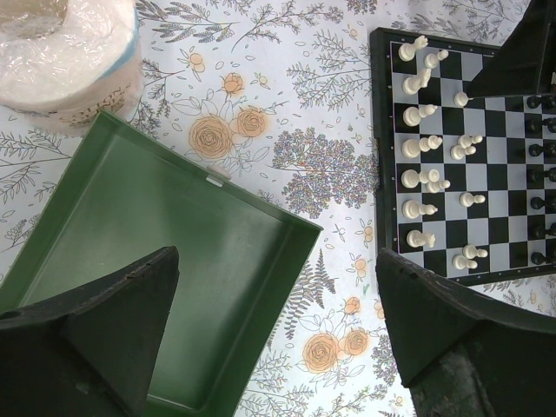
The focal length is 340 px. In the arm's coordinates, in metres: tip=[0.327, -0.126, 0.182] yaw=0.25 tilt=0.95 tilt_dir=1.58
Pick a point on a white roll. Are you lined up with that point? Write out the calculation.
White roll: at (70, 52)
Spot straight below the gripper: (217, 239)
Error right in the image ≈ -0.096 m
Error up in the image ≈ 0.103 m
Image right, in the arm's axes = (cos(yaw), sin(yaw)) = (cos(0.25), sin(0.25)) = (0.969, 0.247)
Image up, in the arm's axes = (-sin(yaw), cos(yaw)) = (-0.247, 0.969)
Move = error right · image right + error up · image up = -0.096 · (0.969, 0.247) + 0.103 · (-0.247, 0.969) = (-0.118, 0.076) m
Goal = tip + move = (0.327, -0.126) + (-0.118, 0.076) = (0.209, -0.050) m
Length of the move = √((-0.118)² + 0.076²) = 0.140 m
Lined up (within 0.02 m)? 0.140 ≥ 0.02, so no
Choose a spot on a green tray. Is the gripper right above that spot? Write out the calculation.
Green tray: at (128, 199)
Spot straight below the gripper: (217, 239)
Error right in the image ≈ -0.076 m
Error up in the image ≈ 0.034 m
Image right, in the arm's axes = (cos(yaw), sin(yaw)) = (cos(0.25), sin(0.25)) = (0.969, 0.247)
Image up, in the arm's axes = (-sin(yaw), cos(yaw)) = (-0.247, 0.969)
Move = error right · image right + error up · image up = -0.076 · (0.969, 0.247) + 0.034 · (-0.247, 0.969) = (-0.082, 0.014) m
Goal = tip + move = (0.327, -0.126) + (-0.082, 0.014) = (0.245, -0.112) m
Length of the move = √((-0.082)² + 0.014²) = 0.083 m
Lined up (within 0.02 m)? 0.083 ≥ 0.02, so no
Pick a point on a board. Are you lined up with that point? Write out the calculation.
Board: at (497, 225)
Spot straight below the gripper: (217, 239)
Error right in the image ≈ 0.326 m
Error up in the image ≈ 0.016 m
Image right, in the arm's axes = (cos(yaw), sin(yaw)) = (cos(0.25), sin(0.25)) = (0.969, 0.247)
Image up, in the arm's axes = (-sin(yaw), cos(yaw)) = (-0.247, 0.969)
Move = error right · image right + error up · image up = 0.326 · (0.969, 0.247) + 0.016 · (-0.247, 0.969) = (0.312, 0.096) m
Goal = tip + move = (0.327, -0.126) + (0.312, 0.096) = (0.639, -0.030) m
Length of the move = √(0.312² + 0.096²) = 0.326 m
Lined up (within 0.02 m)? 0.326 ≥ 0.02, so no
